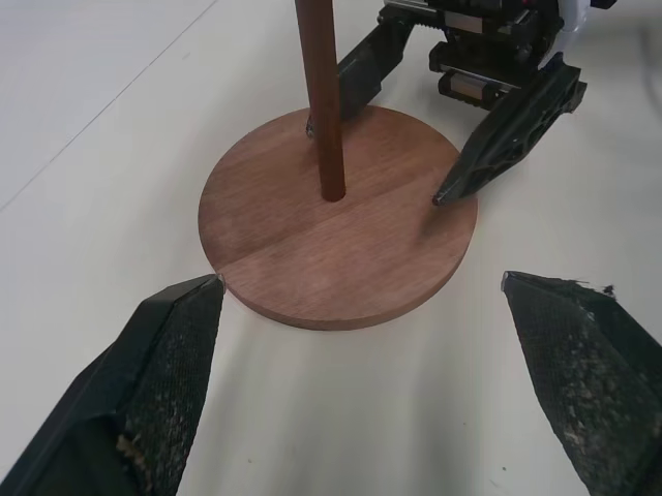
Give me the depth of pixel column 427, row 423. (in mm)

Looks like 156 millimetres.

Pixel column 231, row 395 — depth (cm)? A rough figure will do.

It's roughly 17 centimetres from the lens.

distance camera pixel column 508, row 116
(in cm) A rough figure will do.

Estimated at 16 centimetres.

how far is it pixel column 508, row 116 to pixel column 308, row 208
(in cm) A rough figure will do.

approx 10 centimetres

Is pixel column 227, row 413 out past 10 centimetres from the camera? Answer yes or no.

yes

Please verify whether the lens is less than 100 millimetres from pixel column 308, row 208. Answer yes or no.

no

